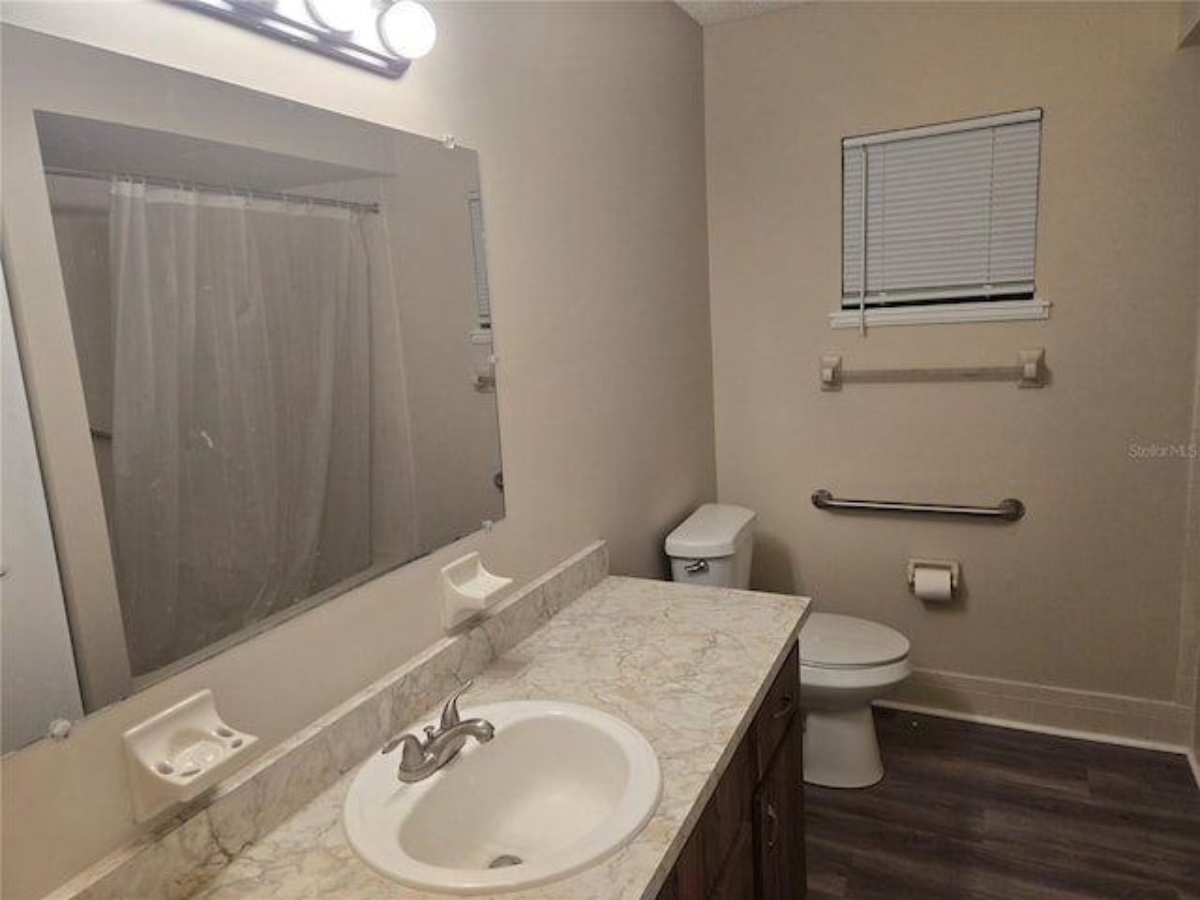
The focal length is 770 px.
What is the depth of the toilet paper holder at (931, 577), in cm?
269.3
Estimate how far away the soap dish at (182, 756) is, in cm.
93.7
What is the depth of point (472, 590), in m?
1.471
